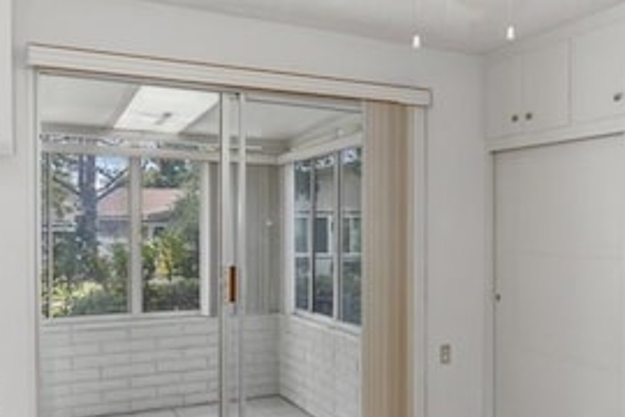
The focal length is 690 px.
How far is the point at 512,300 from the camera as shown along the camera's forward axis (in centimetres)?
417

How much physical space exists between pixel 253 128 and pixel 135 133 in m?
0.60

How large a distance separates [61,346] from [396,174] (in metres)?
2.01

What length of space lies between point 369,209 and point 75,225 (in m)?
1.55

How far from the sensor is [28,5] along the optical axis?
3520mm

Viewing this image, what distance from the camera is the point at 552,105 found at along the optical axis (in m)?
3.80

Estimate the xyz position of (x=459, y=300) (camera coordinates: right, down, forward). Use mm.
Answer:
(962, 593, 4352)

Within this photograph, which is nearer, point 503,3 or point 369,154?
point 503,3

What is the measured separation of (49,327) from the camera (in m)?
3.62

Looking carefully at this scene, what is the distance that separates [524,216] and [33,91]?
8.82 ft

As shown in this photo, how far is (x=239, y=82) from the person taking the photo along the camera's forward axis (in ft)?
12.4

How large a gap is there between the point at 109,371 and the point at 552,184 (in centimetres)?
270

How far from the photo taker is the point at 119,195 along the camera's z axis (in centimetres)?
381

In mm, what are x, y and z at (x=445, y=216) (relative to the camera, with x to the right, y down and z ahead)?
(860, 55, 4312)

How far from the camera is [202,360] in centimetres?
396

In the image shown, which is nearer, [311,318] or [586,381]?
[586,381]

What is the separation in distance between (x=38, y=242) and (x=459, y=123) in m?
2.47

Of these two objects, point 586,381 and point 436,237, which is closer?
point 586,381

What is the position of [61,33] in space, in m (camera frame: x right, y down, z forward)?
(-1.15, -0.82, 3.57)

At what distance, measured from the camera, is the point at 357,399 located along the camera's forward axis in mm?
4102
